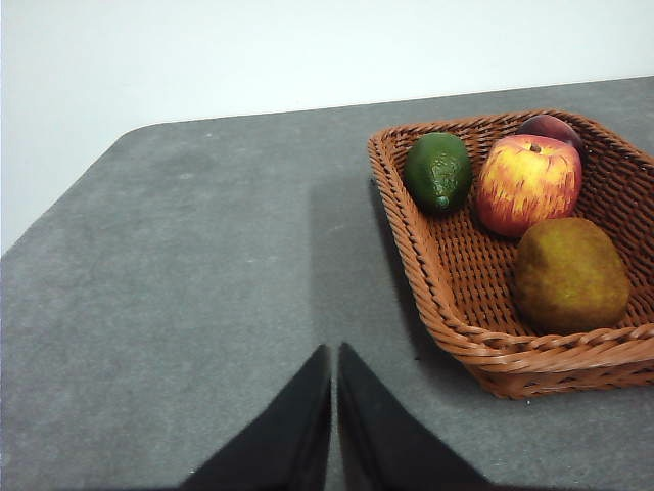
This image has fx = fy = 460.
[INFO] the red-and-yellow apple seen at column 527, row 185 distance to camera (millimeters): 310
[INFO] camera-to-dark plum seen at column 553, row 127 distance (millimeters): 369
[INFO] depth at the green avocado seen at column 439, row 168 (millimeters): 361
